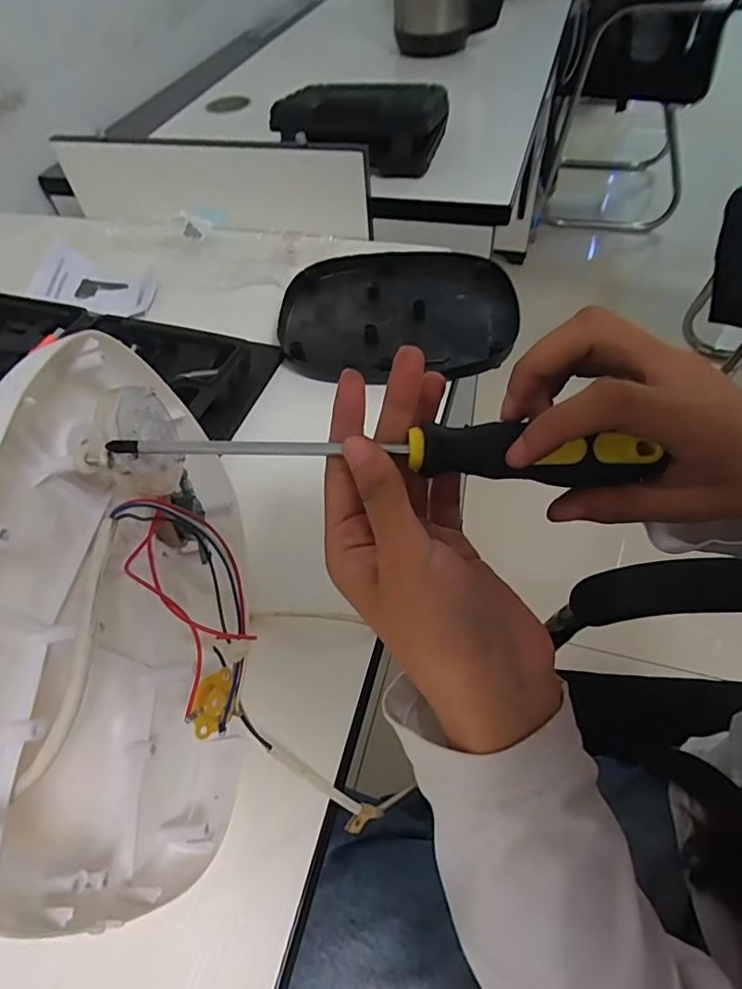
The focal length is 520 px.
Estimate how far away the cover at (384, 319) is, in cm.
51.1
